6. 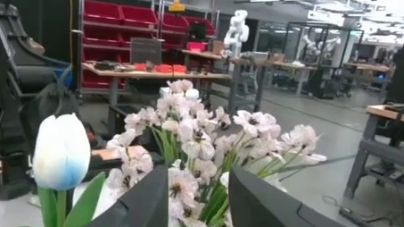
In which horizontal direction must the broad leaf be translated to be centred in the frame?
right
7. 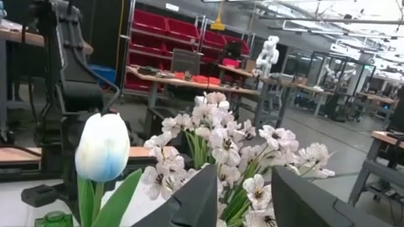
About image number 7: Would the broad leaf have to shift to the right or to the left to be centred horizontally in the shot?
right
